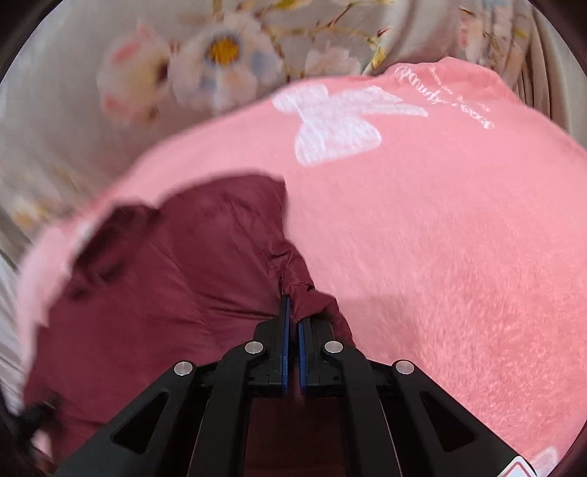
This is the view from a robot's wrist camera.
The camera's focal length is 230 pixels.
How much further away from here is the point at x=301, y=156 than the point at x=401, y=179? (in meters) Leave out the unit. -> 0.066
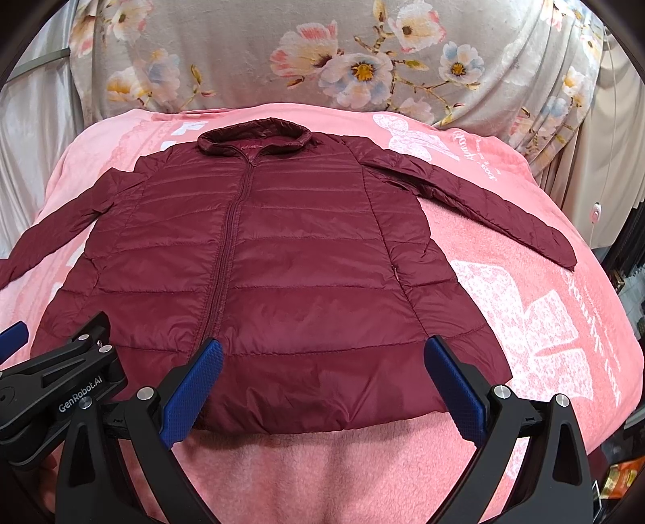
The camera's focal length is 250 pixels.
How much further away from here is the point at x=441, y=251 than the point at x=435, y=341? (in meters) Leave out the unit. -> 0.183
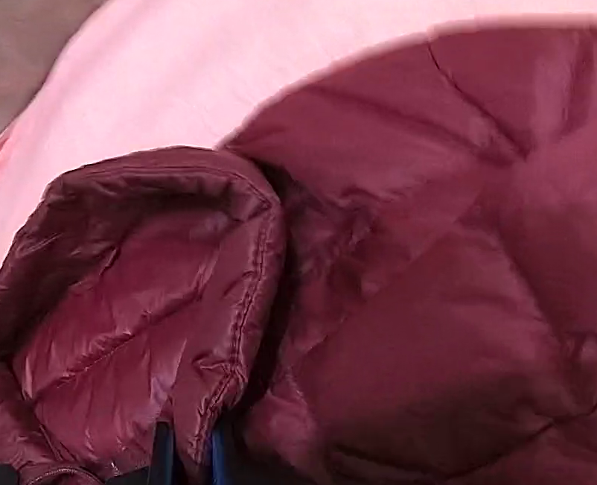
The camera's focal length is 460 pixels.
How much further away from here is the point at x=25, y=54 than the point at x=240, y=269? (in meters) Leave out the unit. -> 0.188
